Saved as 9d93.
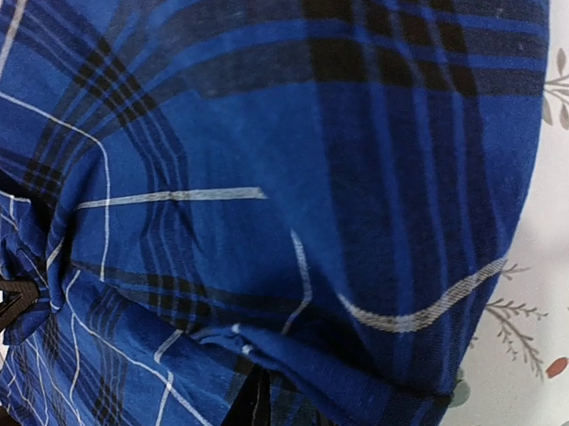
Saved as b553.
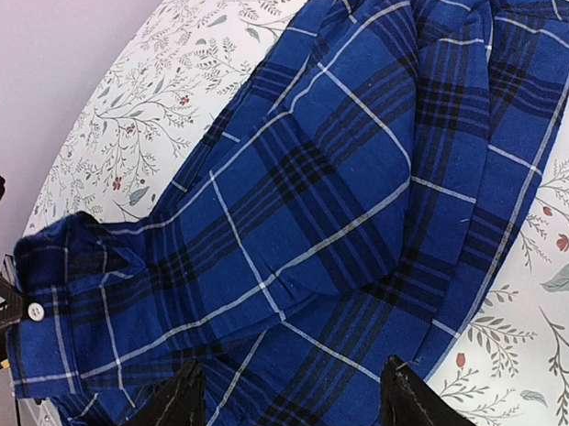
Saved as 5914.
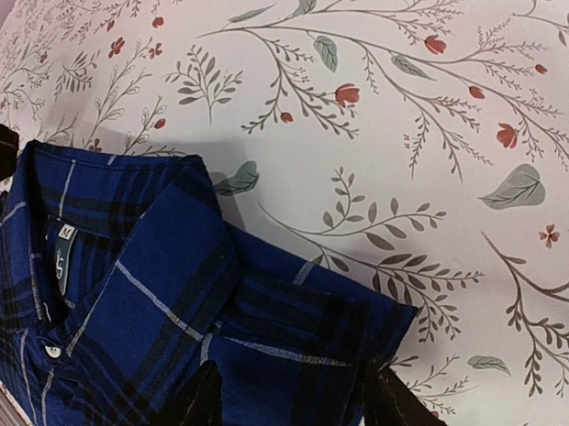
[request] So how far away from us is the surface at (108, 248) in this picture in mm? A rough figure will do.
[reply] 133
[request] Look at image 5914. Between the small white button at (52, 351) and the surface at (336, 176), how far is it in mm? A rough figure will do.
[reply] 172
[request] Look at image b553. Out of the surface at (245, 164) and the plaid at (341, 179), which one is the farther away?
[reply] surface at (245, 164)
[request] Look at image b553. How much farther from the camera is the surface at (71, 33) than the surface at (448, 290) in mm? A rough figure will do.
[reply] 232
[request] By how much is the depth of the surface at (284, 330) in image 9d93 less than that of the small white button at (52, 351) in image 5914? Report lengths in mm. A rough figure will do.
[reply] 25
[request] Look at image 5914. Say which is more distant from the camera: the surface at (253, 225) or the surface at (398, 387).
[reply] surface at (253, 225)
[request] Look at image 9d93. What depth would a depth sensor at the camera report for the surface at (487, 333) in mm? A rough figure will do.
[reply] 78
